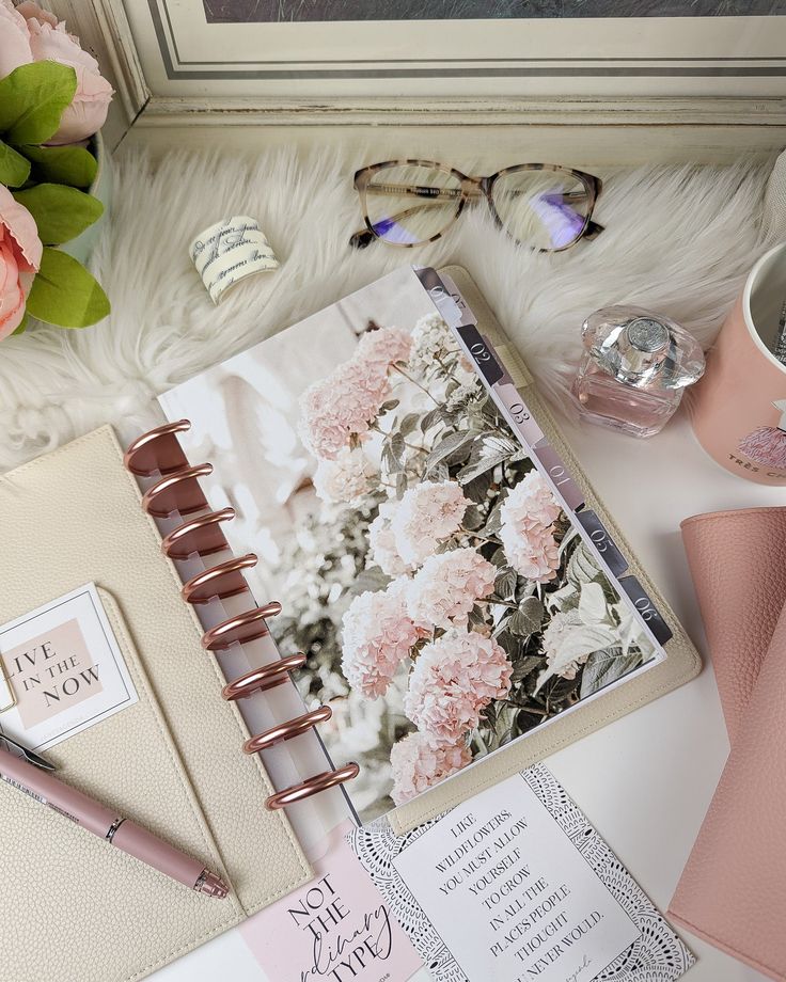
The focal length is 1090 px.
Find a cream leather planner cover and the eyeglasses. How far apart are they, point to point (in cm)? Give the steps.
Cream leather planner cover: at (612, 697), depth ~ 48.5 cm
Eyeglasses: at (450, 190), depth ~ 58.0 cm
Offset across the image ~ 26.1 cm
Depth offset = 58.0 - 48.5 = 9.5 cm
Distance = sqrt(offset across the image**2 + depth offset**2) = sqrt(26.1**2 + 9.5**2) = 27.8 cm
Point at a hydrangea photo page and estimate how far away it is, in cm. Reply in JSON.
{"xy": [405, 541], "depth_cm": 48.4}
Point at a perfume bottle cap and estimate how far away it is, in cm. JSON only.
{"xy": [642, 348], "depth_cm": 47.9}
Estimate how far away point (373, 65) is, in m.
0.543
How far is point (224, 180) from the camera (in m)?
0.576
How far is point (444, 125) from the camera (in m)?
0.570
